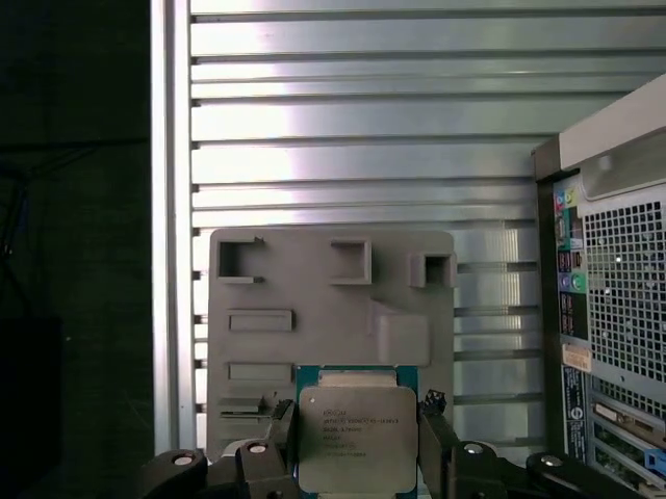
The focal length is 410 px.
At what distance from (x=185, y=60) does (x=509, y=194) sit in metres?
0.324

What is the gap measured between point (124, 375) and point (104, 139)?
688 mm

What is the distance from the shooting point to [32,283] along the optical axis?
1.191 m

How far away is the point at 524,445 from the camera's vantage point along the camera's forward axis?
37.0 cm

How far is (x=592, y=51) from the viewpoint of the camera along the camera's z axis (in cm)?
38.0

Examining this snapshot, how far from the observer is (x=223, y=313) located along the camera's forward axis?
1.198 ft

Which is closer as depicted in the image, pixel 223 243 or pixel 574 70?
pixel 223 243

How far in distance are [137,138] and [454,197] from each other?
3.610 ft

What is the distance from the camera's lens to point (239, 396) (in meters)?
0.362

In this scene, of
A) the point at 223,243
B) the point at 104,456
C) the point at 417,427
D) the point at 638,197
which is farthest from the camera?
the point at 104,456

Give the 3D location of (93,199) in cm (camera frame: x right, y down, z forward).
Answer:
(-69.5, -16.4, 119.2)

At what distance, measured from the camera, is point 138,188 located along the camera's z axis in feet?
3.909

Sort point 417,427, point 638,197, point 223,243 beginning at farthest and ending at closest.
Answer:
point 223,243, point 638,197, point 417,427

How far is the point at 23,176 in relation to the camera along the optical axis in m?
1.082

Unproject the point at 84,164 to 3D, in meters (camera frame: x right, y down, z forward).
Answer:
(-0.722, -0.265, 1.195)

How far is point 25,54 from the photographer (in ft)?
3.976

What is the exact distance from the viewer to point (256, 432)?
361mm

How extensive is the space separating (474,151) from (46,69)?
136.0cm

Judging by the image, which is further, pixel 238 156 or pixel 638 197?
pixel 238 156

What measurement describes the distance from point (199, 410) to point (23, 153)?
3.741 ft

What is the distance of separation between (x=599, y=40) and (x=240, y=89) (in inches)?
13.29

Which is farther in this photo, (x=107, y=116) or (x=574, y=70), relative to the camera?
(x=107, y=116)

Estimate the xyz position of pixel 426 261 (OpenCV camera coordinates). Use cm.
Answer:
(8.0, 0.5, 35.2)
